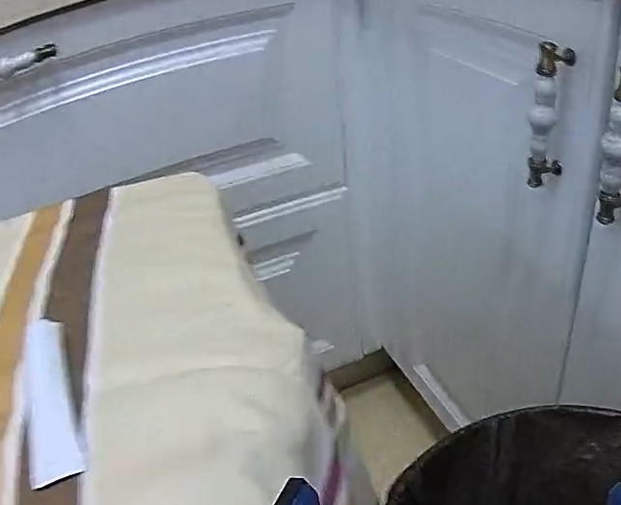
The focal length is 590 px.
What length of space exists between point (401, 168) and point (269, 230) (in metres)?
0.20

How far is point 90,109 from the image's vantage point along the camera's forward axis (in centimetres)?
62.8

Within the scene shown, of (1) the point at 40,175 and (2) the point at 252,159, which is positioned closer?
(1) the point at 40,175

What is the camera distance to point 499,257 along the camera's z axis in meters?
0.56

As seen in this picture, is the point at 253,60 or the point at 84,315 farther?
the point at 253,60

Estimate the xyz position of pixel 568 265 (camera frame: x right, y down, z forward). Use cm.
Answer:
(21.5, 0.7, 46.5)

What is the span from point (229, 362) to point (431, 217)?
1.590 ft

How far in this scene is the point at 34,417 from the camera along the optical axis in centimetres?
21.4

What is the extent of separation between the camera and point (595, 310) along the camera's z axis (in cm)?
44.6

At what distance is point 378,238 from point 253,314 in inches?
23.64

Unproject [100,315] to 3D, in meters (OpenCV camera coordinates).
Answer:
(-0.103, 0.027, 0.275)

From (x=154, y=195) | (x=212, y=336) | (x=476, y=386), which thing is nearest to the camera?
(x=212, y=336)

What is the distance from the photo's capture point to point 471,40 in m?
0.51

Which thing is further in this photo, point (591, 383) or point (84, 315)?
point (591, 383)

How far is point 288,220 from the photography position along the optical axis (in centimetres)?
80.6

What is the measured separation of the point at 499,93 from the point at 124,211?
0.33m

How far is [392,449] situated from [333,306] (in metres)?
0.25

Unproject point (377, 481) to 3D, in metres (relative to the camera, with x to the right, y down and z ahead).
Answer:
(0.095, 0.351, 0.865)

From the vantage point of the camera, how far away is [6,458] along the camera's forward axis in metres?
0.20

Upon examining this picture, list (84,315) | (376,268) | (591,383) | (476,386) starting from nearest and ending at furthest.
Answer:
(84,315) < (591,383) < (476,386) < (376,268)

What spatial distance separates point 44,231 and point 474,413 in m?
0.57

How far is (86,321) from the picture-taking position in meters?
0.27

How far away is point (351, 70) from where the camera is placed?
72.5cm
